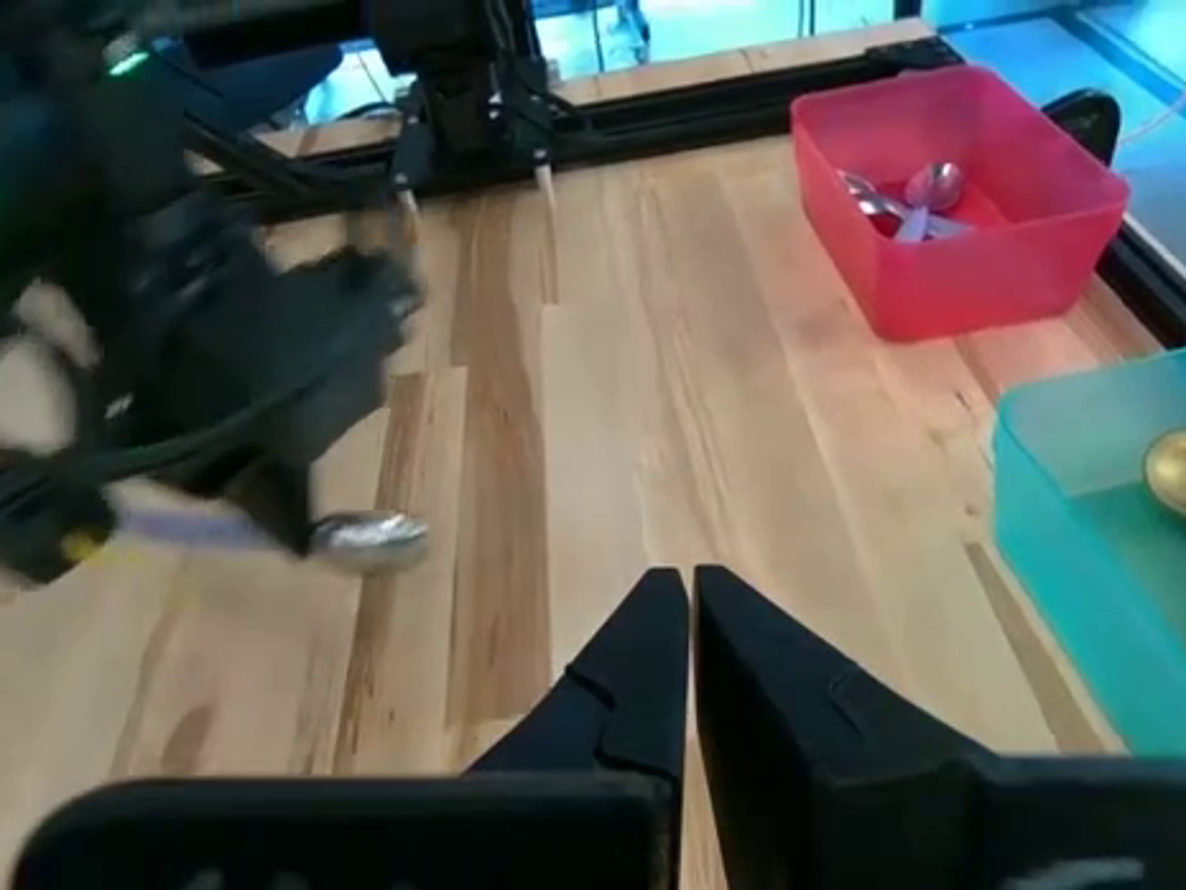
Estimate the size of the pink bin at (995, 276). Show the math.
Real size: about 15.5 cm
Edge pixels: (813, 226), (1109, 171)
Size in pixels = sqrt((1109 - 813)^2 + (226 - 171)^2) = 301 px
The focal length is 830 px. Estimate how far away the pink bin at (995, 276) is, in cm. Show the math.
Depth = focal length * real size / size in pixels = 830 * 15.5 / 301 = 42.7 cm
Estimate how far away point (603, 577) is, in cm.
36.7
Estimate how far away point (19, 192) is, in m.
0.205
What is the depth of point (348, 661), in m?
0.355
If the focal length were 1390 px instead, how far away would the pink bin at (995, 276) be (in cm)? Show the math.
Depth = focal length * real size / size in pixels = 1390 * 15.5 / 301 = 71.6 cm
